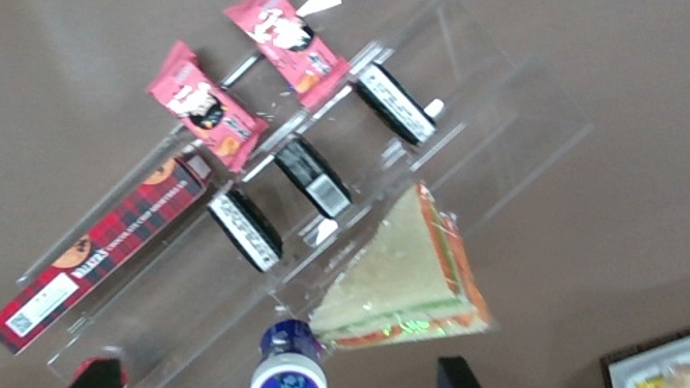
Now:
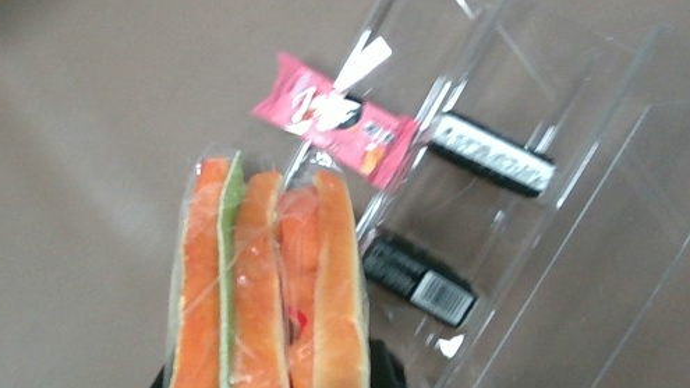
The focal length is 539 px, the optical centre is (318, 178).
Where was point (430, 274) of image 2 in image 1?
[324, 176]
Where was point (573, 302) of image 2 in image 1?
hidden
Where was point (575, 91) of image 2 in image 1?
[470, 84]
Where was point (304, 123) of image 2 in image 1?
[264, 35]
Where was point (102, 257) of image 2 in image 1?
[47, 90]
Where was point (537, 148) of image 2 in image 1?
[429, 113]
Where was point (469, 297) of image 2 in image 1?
[347, 201]
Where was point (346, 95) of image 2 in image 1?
[303, 26]
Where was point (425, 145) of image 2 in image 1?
[351, 84]
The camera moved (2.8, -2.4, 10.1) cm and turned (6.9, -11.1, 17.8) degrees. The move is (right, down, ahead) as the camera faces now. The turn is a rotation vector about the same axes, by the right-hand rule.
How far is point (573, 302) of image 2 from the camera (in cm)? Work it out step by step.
Same point in image 1: hidden, so can't triangulate
Estimated depth ≈ 45.6 cm
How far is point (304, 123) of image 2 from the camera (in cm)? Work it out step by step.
Same point in image 1: (264, 35)
Lens distortion: small
Without the rotation = (264, 35) rotated by (-6.9, 11.1, -17.8) degrees = (337, 109)
Disparity in x = 337 − 304 = 33 px
Pixels from centre = 337 − 318 = 19 px
Depth = (focal length × move right − pixels from centre × move ahead) / disparity = (539 × 2.8 − 19 × 10.1) / 33 = (1509.2 − 191.9) / 33 = 1317.3 / 33 = 39.9 cm
